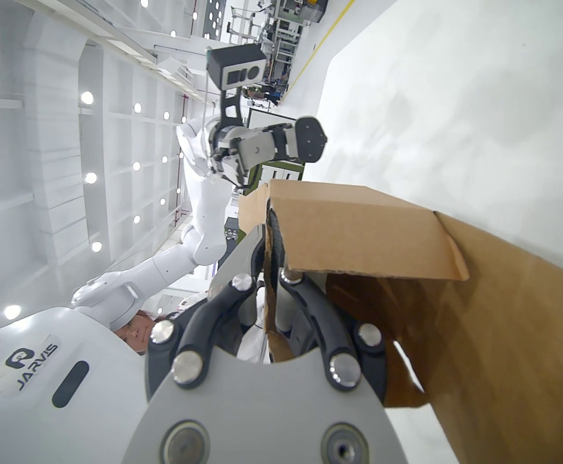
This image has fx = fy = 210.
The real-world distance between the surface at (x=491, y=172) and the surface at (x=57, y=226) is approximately 5.30 meters.
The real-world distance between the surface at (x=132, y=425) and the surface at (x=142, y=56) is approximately 5.48 meters.
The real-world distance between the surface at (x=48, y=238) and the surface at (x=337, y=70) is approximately 5.07 meters.
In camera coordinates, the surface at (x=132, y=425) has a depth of 0.28 meters.
